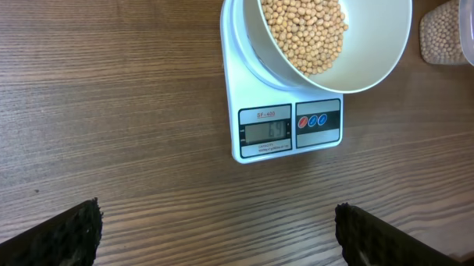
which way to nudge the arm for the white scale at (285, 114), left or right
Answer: Right.
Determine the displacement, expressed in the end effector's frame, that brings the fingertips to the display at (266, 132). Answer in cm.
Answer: Right by 4.7cm, down by 5.9cm, forward by 18.3cm.
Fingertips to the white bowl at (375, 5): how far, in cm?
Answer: About 28.0cm.
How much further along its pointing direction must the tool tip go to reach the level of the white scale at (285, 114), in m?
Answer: About 0.196m.
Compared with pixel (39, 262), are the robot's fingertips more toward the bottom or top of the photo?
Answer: Top.
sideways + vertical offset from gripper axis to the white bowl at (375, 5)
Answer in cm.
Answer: Right by 15.8cm, up by 7.1cm.
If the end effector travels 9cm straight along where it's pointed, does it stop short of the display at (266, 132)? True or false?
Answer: True.
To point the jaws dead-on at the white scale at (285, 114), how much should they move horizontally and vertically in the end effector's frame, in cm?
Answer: Right by 6.9cm, down by 4.3cm.
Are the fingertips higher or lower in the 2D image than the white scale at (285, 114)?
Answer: Lower.
